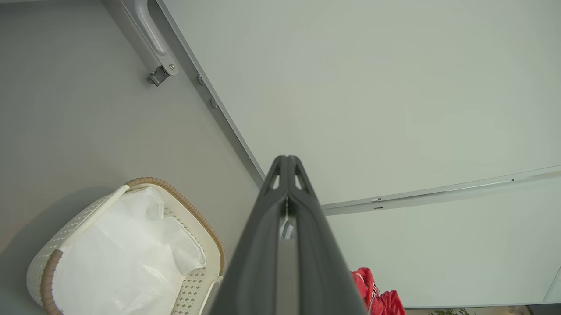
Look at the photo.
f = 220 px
does the spot at (139, 41) exceed 20 cm in distance from the camera
Return a boolean.
true
Check whether the distance from the camera to the spot at (108, 169) exceeds 59 cm. Return a boolean.
false
How far does the spot at (460, 117) lie from the point of view of this shot, in centimetres? A rough figure will do.
62 cm from the camera.
Which is closest to the camera between the spot at (204, 20) and the spot at (310, 156)?
The nearer one is the spot at (204, 20).
I want to know how far the spot at (216, 46) is from the camera. Answer in centimetres. A rough figure will do.
Its depth is about 64 cm.
